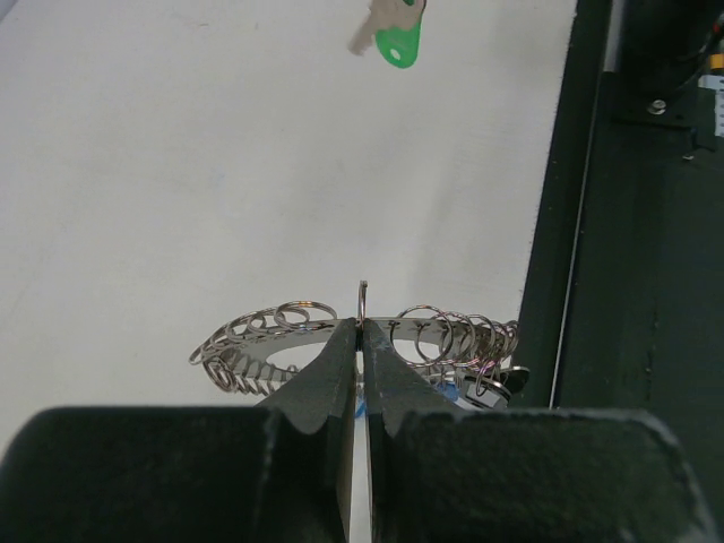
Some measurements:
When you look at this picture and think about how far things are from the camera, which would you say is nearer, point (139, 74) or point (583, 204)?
Point (583, 204).
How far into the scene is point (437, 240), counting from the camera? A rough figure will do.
Approximately 385 millimeters.
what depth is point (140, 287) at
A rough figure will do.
Approximately 400 millimeters.
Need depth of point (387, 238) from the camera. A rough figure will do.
Approximately 392 millimeters.
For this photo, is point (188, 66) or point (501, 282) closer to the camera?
Point (501, 282).
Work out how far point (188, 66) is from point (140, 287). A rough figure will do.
Approximately 270 millimeters.
